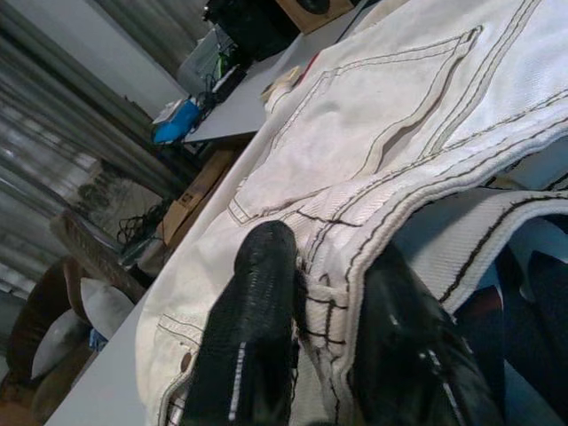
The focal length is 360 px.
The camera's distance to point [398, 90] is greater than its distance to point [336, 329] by 13.2 centimetres.
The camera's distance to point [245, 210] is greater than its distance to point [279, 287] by 14.3 centimetres.
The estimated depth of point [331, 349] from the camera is 6.8 centimetres.
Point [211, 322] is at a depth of 6.5 centimetres.
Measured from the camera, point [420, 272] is 7.6 centimetres away.
